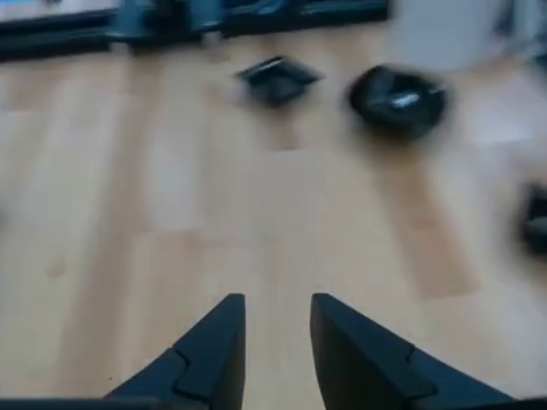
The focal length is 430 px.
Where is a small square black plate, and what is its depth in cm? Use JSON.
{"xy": [278, 79], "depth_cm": 41.6}
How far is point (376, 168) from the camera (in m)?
0.339
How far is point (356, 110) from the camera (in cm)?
35.8
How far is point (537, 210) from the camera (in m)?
0.279
